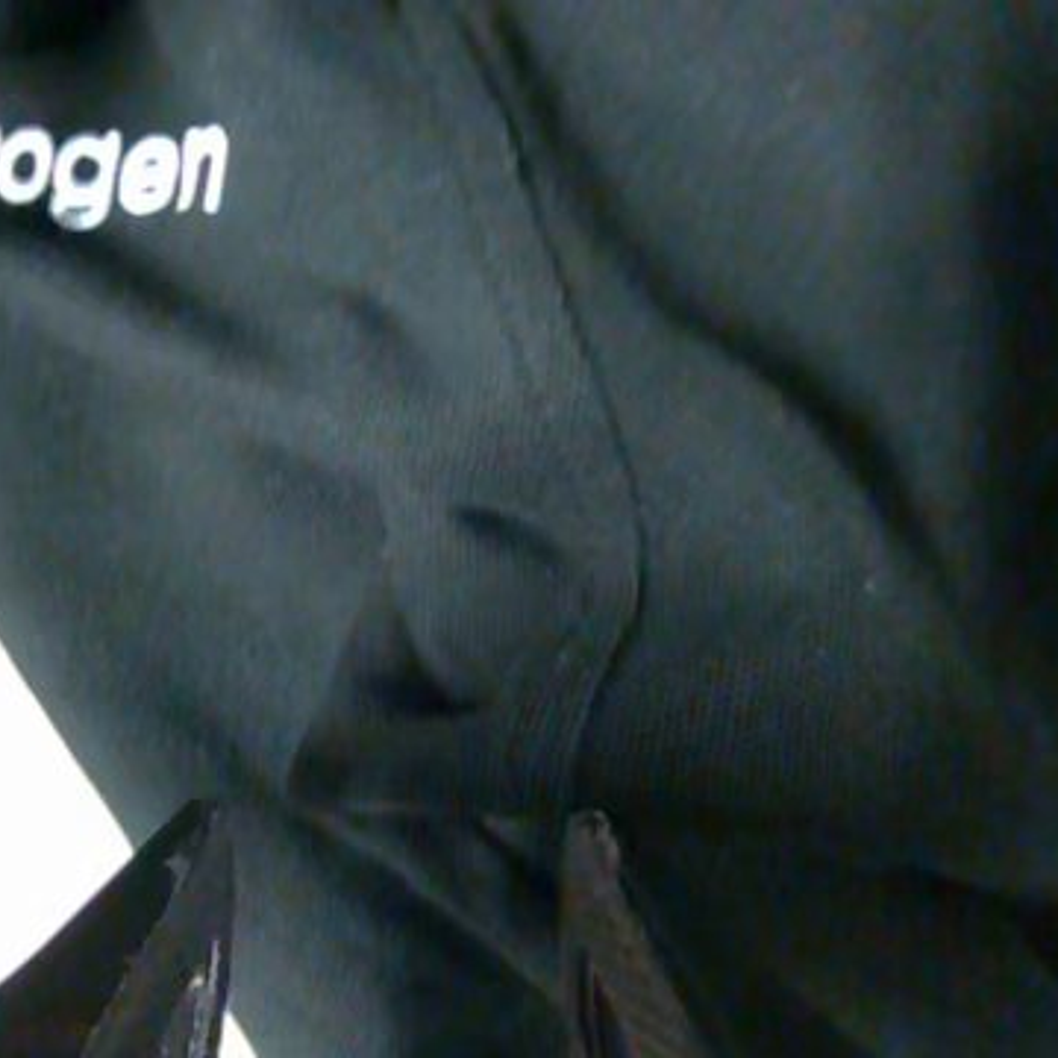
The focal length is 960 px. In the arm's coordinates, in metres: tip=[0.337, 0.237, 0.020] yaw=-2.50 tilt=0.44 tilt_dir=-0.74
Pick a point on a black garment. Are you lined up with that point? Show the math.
Black garment: at (683, 454)
Where the gripper would land: (411, 811)
Gap right in the image ~ 0.031 m
Gap up in the image ~ 0.043 m
Image right, in the arm's axes = (cos(yaw), sin(yaw)) = (cos(-2.50), sin(-2.50)) = (-0.801, -0.598)
Image up, in the arm's axes = (-sin(yaw), cos(yaw)) = (0.598, -0.801)
Move = gap right * image right + gap up * image up = 0.031 * (-0.801, -0.598) + 0.043 * (0.598, -0.801) = (0.001, -0.053) m
Target = tip + move = (0.337, 0.237) + (0.001, -0.053) = (0.338, 0.184) m
Distance to move = sqrt(0.001**2 + (-0.053)**2) = 0.053 m
Lined up (within 0.02 m)? 0.053 >= 0.02, so no
